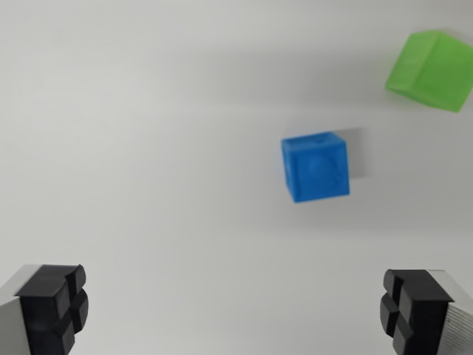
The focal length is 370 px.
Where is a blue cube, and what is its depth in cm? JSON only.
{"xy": [315, 159], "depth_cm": 35.5}
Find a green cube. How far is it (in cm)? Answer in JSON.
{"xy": [432, 72], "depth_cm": 32.9}
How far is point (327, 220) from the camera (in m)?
0.423
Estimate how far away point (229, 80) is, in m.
0.378
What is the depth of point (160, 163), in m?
0.399
